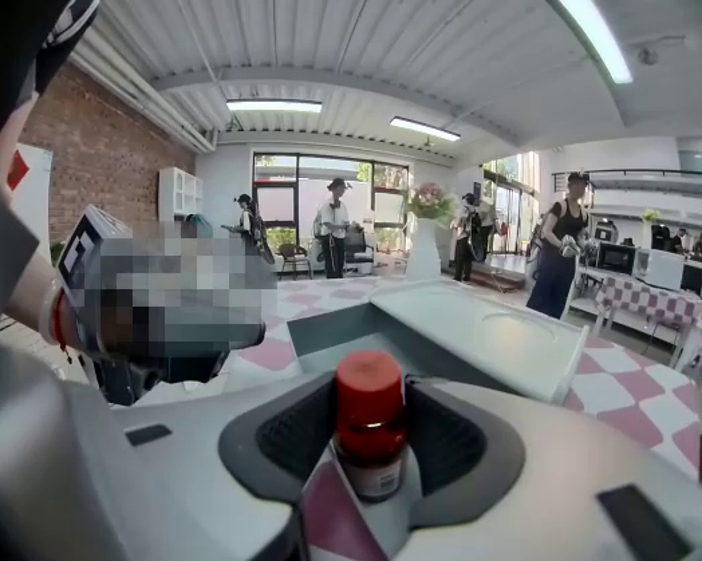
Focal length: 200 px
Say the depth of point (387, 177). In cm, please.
Maybe 445.3 centimetres.
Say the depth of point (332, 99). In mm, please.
It's about 2452 millimetres away.
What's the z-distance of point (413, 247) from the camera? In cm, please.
It's roughly 57.9 centimetres from the lens.
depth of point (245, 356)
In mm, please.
Roughly 261 millimetres from the viewpoint.
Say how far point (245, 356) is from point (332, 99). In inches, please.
Estimated: 141.7 inches.
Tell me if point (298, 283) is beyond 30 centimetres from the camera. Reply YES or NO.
YES.
